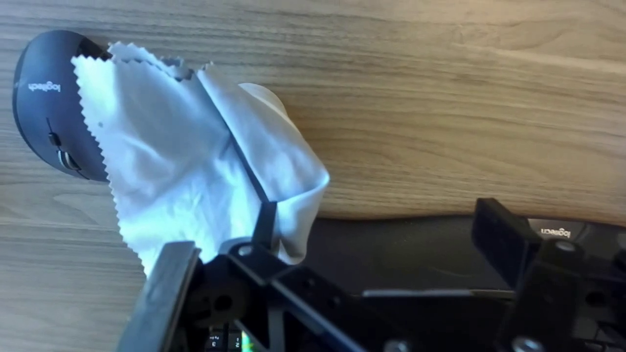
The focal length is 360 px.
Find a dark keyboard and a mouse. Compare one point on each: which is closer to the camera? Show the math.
Dark keyboard: at (403, 255), depth ~ 29.1 cm
Mouse: at (51, 110), depth ~ 22.5 cm
Comparison: 22.5 < 29.1
Answer: mouse
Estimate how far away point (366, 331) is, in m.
0.073
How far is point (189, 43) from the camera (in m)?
0.252
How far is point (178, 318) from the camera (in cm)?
8.7
